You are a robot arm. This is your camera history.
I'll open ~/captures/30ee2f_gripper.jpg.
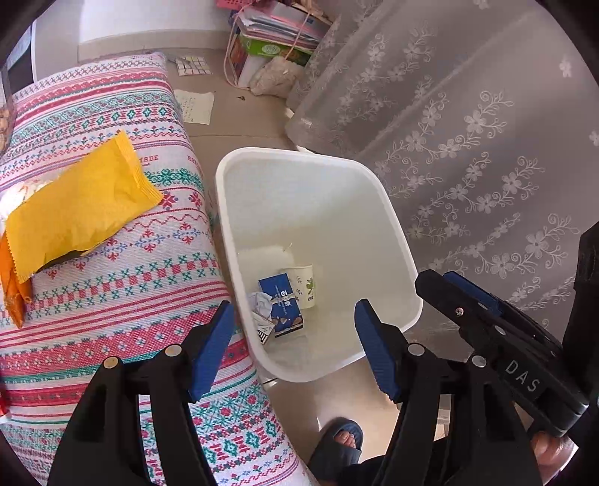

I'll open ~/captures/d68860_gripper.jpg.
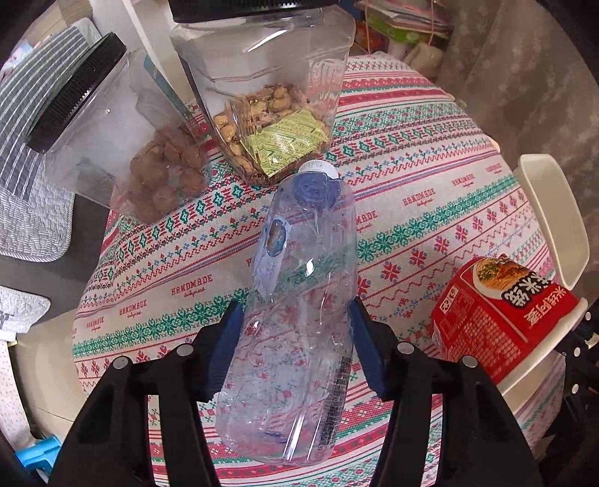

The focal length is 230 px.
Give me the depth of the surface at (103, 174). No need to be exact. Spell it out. eleven centimetres
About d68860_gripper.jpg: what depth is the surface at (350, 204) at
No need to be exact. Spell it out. fifteen centimetres
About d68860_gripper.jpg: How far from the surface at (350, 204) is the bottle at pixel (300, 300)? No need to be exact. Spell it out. seven centimetres
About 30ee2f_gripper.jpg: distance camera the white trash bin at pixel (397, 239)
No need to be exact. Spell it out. twenty-eight centimetres
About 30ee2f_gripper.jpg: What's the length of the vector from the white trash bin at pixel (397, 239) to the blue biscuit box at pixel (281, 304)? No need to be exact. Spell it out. twenty-two centimetres
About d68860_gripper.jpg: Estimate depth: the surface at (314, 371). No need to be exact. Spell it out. ten centimetres
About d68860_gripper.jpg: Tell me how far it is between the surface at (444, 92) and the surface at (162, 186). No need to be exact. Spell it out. thirty-nine centimetres
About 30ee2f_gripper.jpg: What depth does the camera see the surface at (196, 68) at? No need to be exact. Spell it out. sixty centimetres
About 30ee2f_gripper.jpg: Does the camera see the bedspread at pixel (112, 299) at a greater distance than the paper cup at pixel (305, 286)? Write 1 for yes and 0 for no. 0
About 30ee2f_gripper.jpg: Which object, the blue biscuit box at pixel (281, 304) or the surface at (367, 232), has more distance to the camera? the blue biscuit box at pixel (281, 304)
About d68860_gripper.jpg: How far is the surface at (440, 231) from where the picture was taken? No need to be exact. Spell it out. seventeen centimetres
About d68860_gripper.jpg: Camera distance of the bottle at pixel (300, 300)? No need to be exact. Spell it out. twelve centimetres
